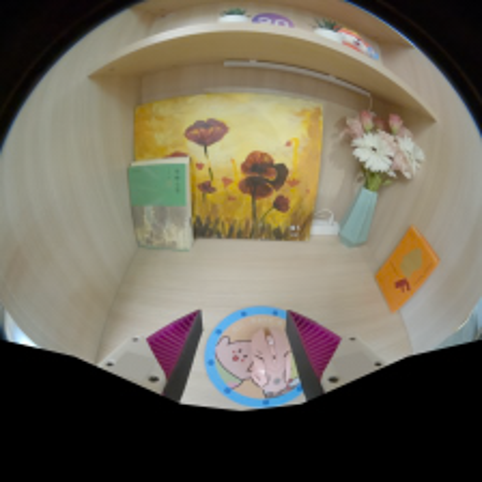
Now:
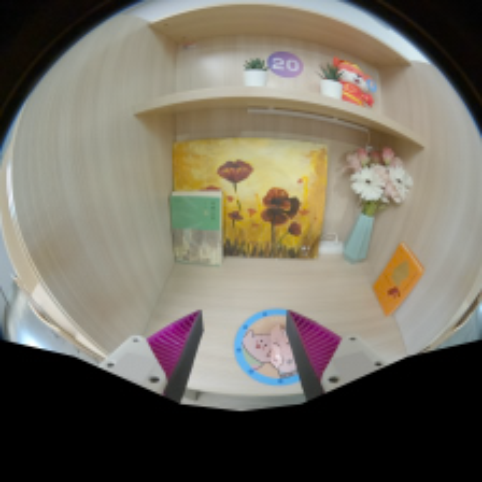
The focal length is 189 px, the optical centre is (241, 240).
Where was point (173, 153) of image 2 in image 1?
[134, 118]
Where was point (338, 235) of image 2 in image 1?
[334, 213]
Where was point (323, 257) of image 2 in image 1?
[316, 239]
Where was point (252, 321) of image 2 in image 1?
[228, 324]
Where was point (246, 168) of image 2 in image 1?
[220, 128]
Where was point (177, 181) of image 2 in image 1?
[138, 150]
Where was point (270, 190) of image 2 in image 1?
[250, 154]
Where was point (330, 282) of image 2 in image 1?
[325, 271]
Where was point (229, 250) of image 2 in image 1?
[200, 230]
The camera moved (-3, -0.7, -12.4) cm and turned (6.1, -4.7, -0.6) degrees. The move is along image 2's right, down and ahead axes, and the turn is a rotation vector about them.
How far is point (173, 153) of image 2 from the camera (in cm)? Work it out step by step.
In image 1: (134, 118)
Lens distortion: too large to triangulate
Depth: about 54.4 cm
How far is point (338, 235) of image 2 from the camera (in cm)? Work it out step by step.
In image 1: (334, 213)
Lens distortion: too large to triangulate
Depth: about 70.3 cm
